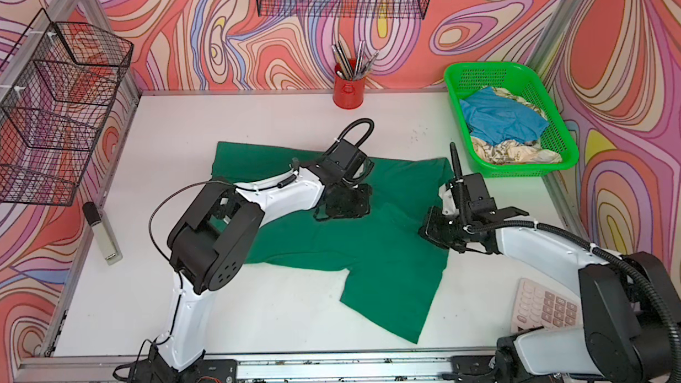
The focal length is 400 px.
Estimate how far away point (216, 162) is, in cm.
106.1
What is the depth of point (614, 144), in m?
0.897
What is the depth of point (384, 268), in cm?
88.1
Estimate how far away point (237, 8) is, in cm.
106.4
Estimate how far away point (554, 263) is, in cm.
54.0
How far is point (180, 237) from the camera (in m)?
0.542
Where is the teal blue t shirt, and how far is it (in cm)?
(491, 117), 111.0 cm
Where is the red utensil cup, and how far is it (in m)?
(348, 93), 1.163 m
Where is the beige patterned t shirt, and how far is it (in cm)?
(504, 152), 104.3 cm
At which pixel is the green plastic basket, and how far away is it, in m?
(510, 120), 1.087 m
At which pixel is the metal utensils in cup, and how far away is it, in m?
(350, 69), 1.176 m
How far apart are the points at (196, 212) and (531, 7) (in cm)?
100.9
